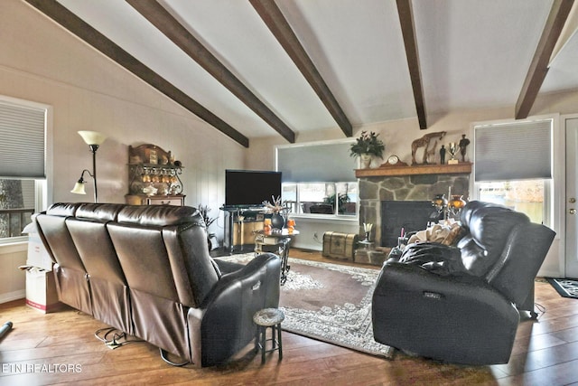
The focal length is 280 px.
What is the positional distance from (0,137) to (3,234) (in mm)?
1119

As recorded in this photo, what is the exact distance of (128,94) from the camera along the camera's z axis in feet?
14.4

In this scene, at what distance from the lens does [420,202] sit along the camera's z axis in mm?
4766

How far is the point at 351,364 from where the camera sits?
199 centimetres

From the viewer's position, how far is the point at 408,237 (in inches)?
156

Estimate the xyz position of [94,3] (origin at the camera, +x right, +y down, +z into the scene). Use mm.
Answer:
(-2298, -2240, 3303)

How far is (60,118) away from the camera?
3613 millimetres

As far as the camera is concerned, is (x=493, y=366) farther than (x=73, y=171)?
No

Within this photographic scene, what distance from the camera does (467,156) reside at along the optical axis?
4430 millimetres

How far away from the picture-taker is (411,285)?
1922 mm

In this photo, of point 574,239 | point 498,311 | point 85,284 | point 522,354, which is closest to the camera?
point 498,311

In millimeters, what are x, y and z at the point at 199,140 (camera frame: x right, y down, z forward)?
(-1789, -1043, 5566)

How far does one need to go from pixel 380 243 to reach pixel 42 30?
5.71 metres

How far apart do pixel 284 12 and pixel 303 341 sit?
3.33 meters

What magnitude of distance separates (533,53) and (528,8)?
73 cm

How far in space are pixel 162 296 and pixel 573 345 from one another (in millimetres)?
3183

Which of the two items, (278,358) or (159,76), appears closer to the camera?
(278,358)

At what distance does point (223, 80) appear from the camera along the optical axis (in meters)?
4.24

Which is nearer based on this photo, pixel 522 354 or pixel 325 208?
pixel 522 354

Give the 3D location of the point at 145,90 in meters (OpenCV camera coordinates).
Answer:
(-2.36, -1.68, 4.61)

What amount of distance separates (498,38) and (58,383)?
496cm

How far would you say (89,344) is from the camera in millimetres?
2248

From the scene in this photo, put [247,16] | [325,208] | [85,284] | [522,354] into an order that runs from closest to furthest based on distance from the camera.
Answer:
[522,354], [85,284], [247,16], [325,208]
